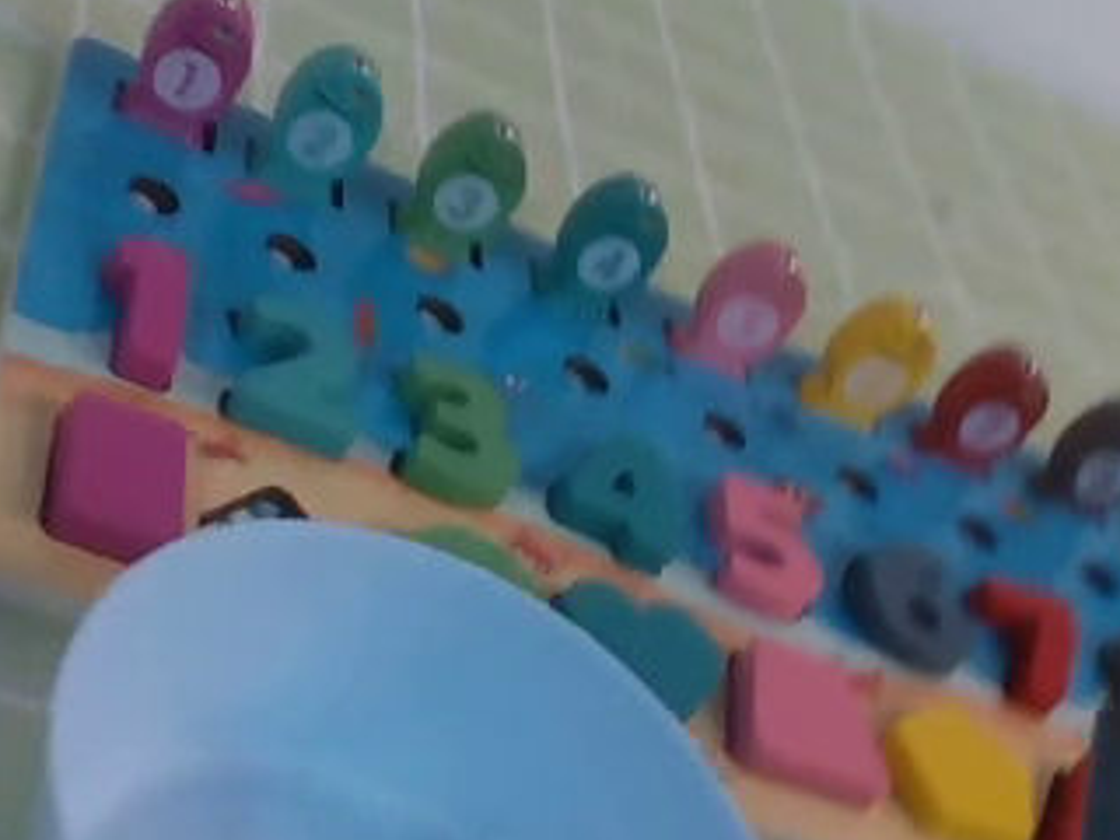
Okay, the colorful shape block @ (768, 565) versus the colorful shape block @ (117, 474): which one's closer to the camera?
That's the colorful shape block @ (117, 474).
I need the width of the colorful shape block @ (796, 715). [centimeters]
About 3.2 cm.
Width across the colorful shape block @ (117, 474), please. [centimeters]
It's about 2.6 cm across.
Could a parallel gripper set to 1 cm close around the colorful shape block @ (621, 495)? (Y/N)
N.
